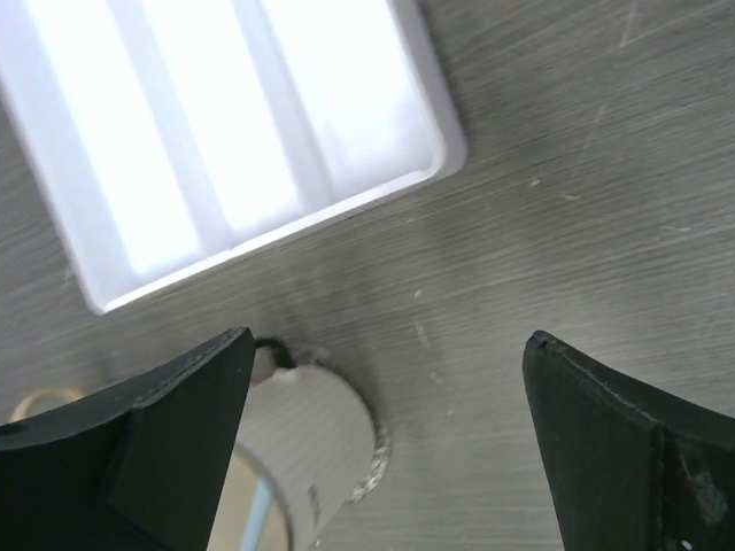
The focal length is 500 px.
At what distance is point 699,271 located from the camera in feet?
0.70

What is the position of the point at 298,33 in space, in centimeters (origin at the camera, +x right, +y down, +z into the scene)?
(-3.8, -13.4, 27.7)

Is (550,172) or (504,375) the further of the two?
(504,375)

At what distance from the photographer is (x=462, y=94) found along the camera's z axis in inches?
9.69

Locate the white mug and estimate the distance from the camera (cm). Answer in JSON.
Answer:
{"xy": [303, 442], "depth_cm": 25.1}

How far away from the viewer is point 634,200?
0.725 ft

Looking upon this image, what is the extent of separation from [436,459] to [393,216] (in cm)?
14.9

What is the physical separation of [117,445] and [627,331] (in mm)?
226

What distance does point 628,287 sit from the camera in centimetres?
23.0

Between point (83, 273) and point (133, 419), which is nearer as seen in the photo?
point (133, 419)

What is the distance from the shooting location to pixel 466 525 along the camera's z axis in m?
0.30

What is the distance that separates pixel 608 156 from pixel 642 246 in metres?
0.04

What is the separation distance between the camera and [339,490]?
266 millimetres

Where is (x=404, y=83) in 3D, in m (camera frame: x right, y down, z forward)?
(0.020, -0.099, 0.256)

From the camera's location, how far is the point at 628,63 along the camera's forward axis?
0.691 ft

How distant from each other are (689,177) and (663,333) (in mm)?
73

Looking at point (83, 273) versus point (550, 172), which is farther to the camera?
point (83, 273)

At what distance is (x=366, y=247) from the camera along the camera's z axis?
28.9cm
